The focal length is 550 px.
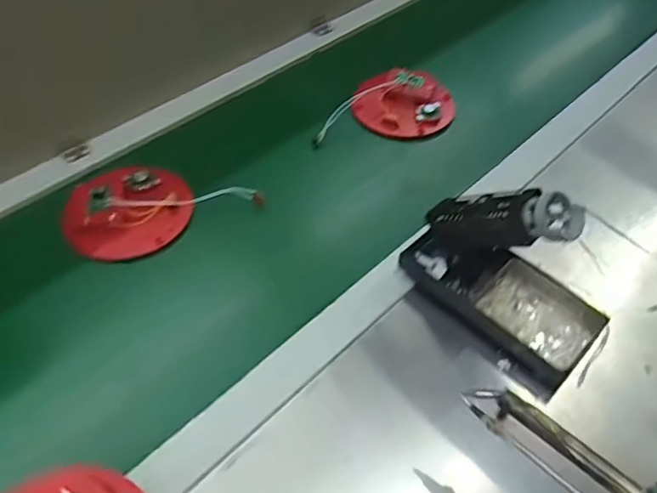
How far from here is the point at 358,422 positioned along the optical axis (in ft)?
2.319

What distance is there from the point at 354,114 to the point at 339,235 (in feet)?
0.515

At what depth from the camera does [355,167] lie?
2.077 feet

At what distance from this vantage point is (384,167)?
24.73 inches

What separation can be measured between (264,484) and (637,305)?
0.496 m

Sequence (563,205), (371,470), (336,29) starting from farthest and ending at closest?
(336,29) → (371,470) → (563,205)

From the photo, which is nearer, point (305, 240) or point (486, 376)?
point (486, 376)

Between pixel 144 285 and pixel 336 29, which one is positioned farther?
pixel 336 29

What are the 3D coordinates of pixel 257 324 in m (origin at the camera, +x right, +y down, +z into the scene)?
(-0.080, 0.088, 0.621)

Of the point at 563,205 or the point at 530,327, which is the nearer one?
the point at 563,205

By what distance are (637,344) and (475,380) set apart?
143 millimetres

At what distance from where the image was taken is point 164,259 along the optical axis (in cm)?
60.8

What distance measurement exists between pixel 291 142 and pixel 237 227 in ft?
0.403

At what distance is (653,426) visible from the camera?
0.436 meters

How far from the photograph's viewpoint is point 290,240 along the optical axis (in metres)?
0.624

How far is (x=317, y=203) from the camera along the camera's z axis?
2.059 ft

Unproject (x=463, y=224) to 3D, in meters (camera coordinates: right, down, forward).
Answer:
(0.114, -0.018, 0.464)

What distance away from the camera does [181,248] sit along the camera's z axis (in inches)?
24.08

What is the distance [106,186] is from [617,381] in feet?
1.650

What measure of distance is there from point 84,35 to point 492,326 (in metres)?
0.533

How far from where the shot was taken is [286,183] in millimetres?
630

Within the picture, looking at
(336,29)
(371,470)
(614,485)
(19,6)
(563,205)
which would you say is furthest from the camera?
(336,29)

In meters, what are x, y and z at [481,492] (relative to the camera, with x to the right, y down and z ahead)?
(0.182, 0.292, 0.655)
